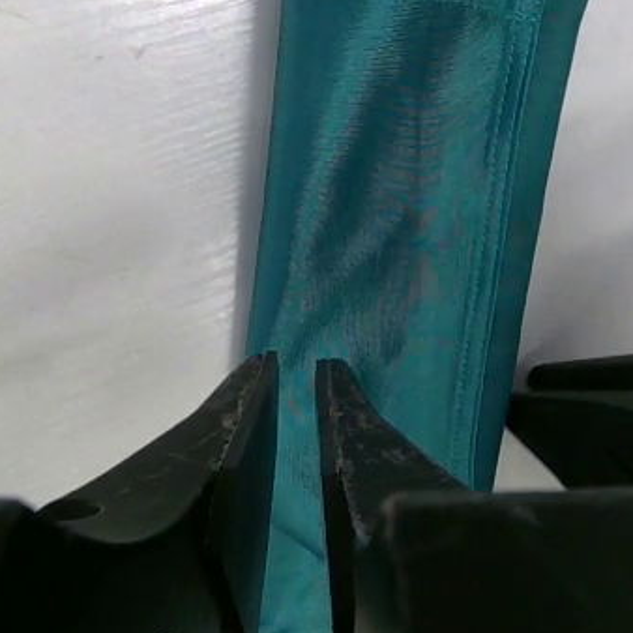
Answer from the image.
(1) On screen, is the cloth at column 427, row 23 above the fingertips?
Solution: yes
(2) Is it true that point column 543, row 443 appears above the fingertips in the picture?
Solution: no
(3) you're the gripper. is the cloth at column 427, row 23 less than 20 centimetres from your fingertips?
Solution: yes
